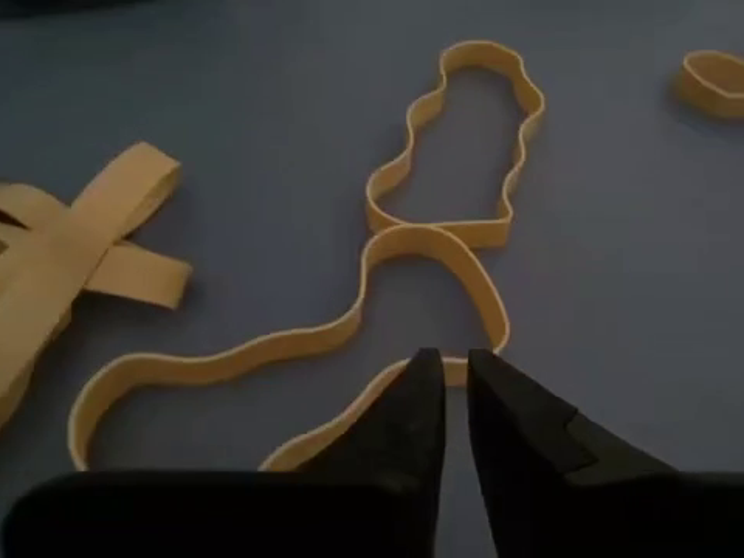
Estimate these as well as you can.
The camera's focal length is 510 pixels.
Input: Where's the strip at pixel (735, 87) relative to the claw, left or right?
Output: Hmm, right.
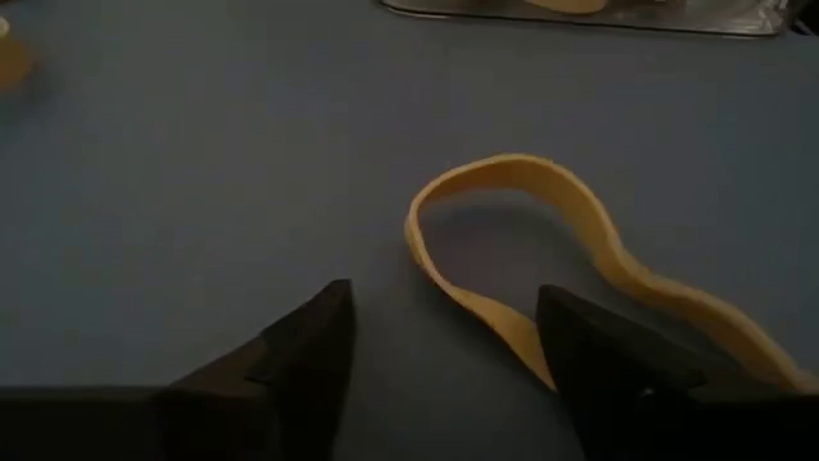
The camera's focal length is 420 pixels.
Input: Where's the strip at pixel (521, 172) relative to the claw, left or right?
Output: Hmm, right.
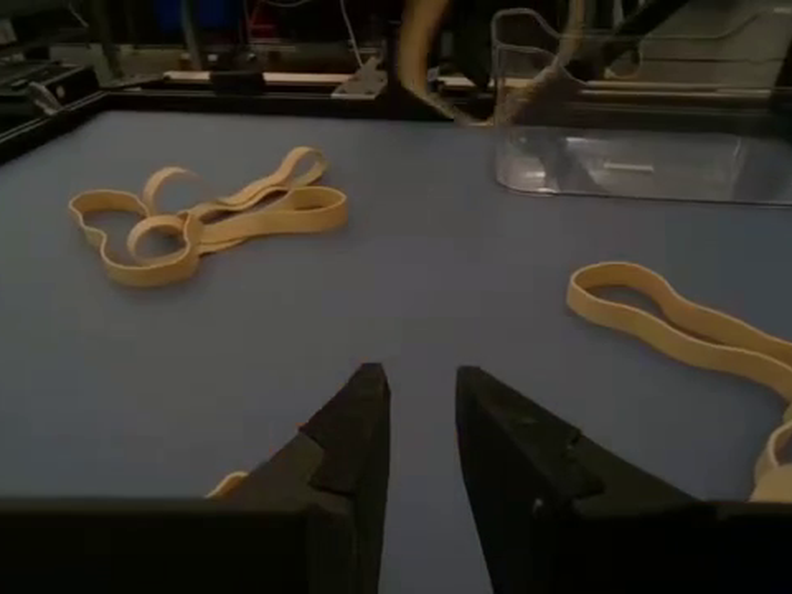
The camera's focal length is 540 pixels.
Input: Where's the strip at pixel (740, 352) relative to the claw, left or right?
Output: Hmm, right.
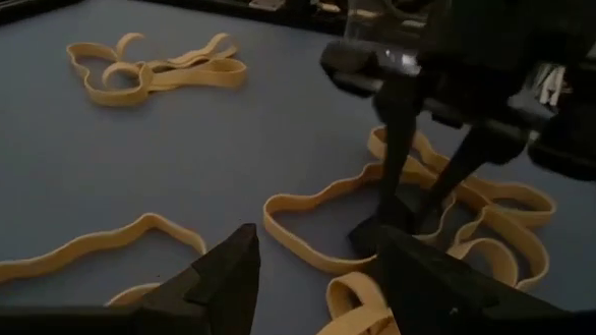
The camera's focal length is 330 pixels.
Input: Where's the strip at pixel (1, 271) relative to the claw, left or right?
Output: Hmm, left.
